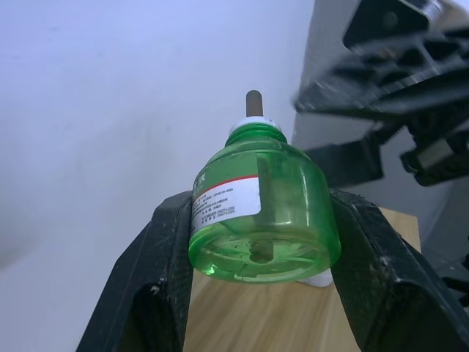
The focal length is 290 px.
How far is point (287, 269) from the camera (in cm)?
8.6
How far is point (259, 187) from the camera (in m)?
0.071
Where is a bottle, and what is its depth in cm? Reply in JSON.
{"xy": [264, 229], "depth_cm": 6.6}
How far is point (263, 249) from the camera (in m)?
0.075
